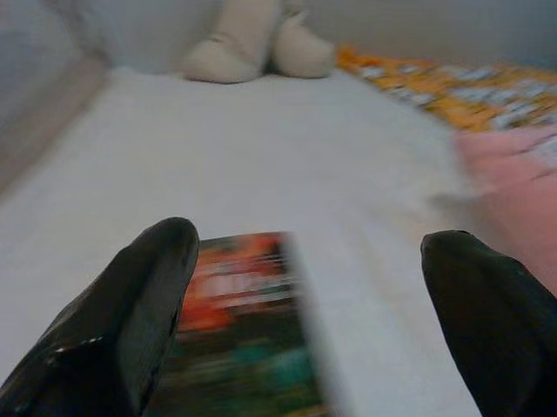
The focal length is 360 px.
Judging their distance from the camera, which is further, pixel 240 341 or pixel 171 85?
pixel 171 85

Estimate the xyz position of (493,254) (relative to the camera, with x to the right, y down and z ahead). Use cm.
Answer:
(4.7, 1.0, 7.8)

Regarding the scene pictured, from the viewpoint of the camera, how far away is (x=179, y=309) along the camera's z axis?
93 mm

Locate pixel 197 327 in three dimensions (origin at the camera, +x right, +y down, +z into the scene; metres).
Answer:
(-0.068, 0.096, 0.293)

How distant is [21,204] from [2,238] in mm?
79

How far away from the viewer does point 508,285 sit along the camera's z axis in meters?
0.07

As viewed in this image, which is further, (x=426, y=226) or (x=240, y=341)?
(x=426, y=226)

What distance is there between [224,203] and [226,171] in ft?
0.32

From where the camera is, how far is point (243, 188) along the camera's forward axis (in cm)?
51.6

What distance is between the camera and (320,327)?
0.31 metres

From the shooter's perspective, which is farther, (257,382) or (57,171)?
(57,171)

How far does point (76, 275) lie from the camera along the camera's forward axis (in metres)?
0.35

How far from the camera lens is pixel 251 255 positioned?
1.196 feet

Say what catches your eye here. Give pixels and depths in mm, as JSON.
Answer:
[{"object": "book", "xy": [244, 322], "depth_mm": 298}]

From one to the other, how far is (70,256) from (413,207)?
16.92 inches

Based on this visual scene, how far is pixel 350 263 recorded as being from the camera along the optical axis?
1.273 feet

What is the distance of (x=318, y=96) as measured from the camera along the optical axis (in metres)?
0.93

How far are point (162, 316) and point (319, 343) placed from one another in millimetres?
242
